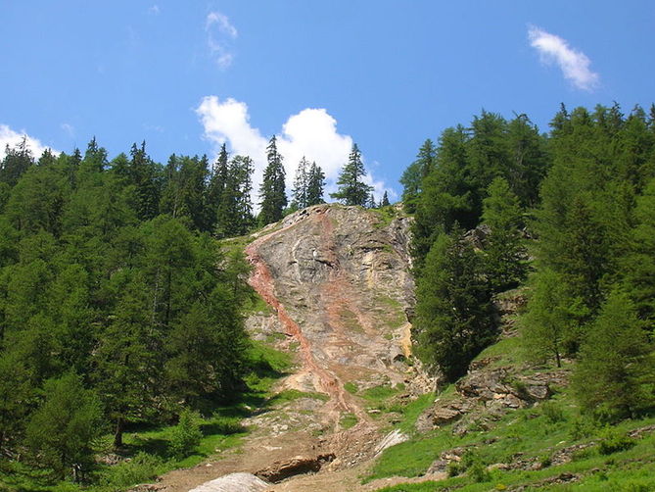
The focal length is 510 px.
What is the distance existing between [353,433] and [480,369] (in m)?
10.4

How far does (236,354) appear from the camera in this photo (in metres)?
46.3

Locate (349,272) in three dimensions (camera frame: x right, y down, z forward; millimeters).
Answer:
(3255, 4075, 77746)

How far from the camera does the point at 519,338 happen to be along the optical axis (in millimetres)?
37767

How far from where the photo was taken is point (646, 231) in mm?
32324

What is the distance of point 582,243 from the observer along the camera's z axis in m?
35.6

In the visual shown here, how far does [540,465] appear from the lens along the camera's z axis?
19.5 meters

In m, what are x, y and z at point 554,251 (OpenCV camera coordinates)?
(17.36, 0.42, 39.33)

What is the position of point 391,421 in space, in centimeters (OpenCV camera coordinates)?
(486, 1343, 3934)

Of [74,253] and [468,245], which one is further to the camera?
[74,253]

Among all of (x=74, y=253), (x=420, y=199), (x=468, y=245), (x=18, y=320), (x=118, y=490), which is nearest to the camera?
(x=118, y=490)

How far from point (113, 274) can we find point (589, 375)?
49561 mm

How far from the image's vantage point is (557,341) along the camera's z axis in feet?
100

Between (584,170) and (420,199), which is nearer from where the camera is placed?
(584,170)

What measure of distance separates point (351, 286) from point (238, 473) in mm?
46656

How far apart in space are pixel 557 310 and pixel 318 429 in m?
19.8

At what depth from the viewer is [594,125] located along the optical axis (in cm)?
7296

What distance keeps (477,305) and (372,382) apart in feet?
49.6

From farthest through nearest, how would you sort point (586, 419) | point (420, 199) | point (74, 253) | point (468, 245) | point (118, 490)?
1. point (420, 199)
2. point (74, 253)
3. point (468, 245)
4. point (118, 490)
5. point (586, 419)

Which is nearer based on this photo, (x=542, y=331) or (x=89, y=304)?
(x=542, y=331)

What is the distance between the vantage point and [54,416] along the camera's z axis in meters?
28.3

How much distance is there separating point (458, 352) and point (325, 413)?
1243 cm

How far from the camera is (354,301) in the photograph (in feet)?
233
